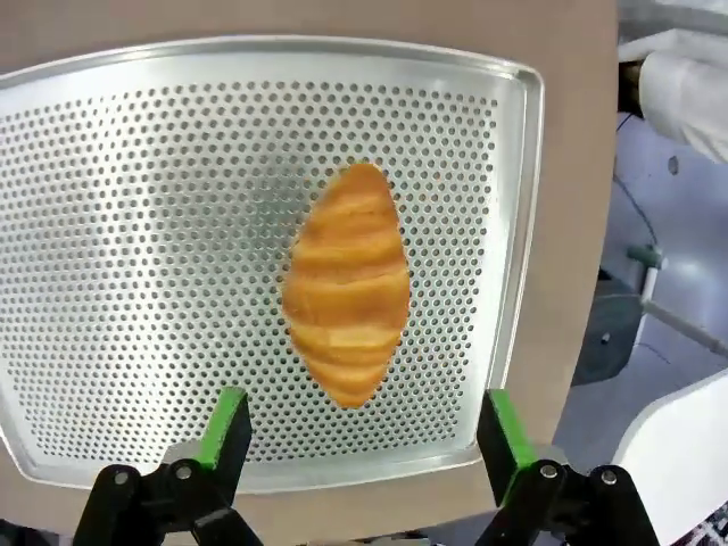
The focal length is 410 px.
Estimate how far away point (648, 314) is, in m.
1.54
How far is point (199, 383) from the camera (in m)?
0.25
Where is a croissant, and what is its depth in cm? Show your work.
Position in the image: (347, 279)
Opposite edges: (284, 285), (408, 285)
Span in the image = 408 - 284 = 124 px
Actual span ≈ 6.6 cm
Distance from the camera = focal length · actual span / span in the image = 410 · 6.6 / 124 = 21.8 cm
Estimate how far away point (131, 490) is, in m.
0.08
